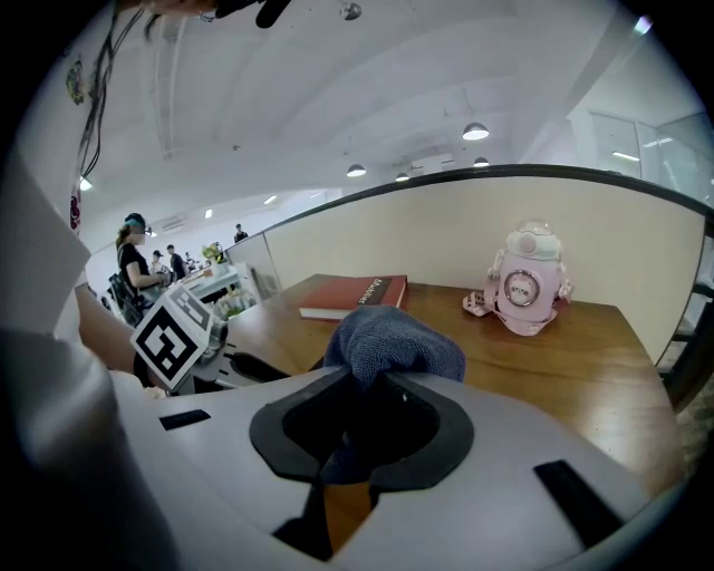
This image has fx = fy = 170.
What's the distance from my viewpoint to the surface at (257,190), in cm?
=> 348.8 cm.
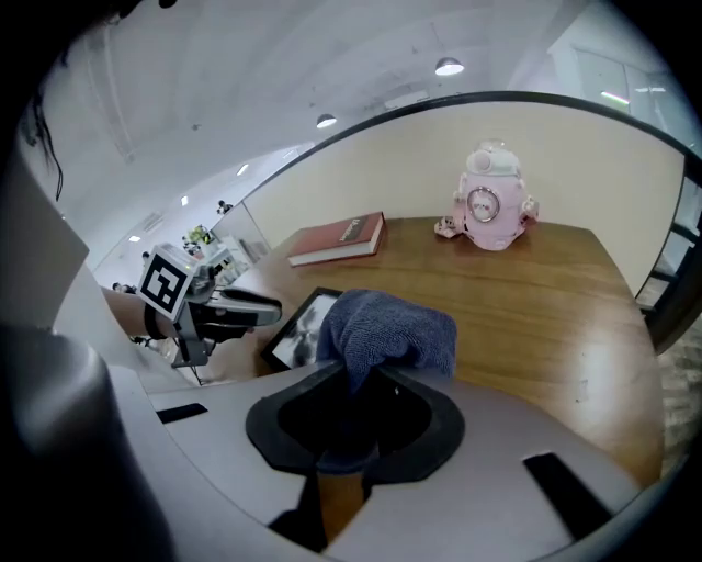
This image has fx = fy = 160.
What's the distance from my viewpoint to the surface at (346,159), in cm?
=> 41.5 cm.
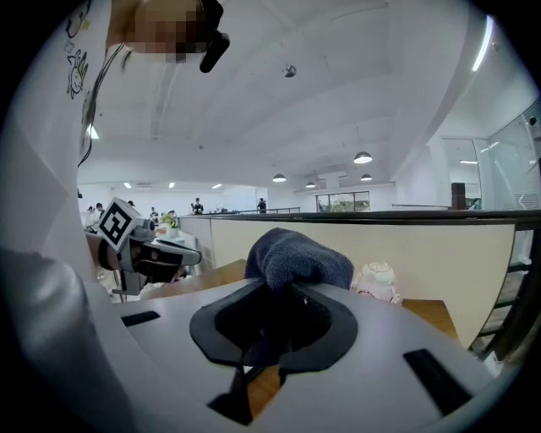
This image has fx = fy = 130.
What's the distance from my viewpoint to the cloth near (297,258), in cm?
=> 9.5 cm.
